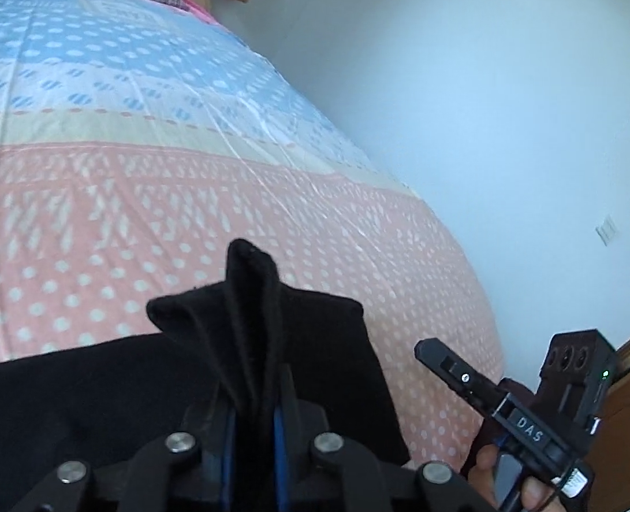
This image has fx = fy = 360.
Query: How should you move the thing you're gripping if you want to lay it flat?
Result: Lift it gently by the pinched fold, then lower it slowly while drawing it sideways so that it spreads out without bunching.
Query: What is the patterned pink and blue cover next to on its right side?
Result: A pale wall
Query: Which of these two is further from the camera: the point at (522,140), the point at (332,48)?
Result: The point at (332,48).
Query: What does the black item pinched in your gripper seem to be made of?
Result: It seems to be made of a soft, fuzzy fabric.
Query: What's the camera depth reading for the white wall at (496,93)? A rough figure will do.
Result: 4ft.
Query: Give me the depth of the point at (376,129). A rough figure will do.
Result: 5ft.
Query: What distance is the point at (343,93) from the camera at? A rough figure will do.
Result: 6ft.
